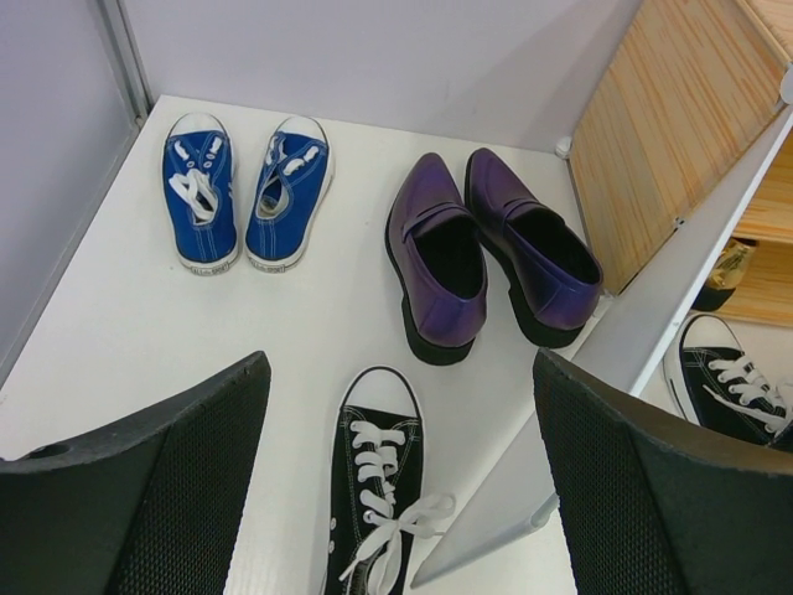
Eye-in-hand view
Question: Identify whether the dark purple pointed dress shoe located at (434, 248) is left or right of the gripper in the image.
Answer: right

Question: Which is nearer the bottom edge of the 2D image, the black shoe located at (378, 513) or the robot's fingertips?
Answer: the black shoe located at (378, 513)

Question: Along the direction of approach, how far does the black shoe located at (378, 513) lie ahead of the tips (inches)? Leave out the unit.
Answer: 1.2

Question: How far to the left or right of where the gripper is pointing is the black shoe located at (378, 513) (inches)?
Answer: 0.7 left

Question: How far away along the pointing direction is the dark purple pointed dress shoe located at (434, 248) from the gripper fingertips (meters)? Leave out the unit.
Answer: 0.297

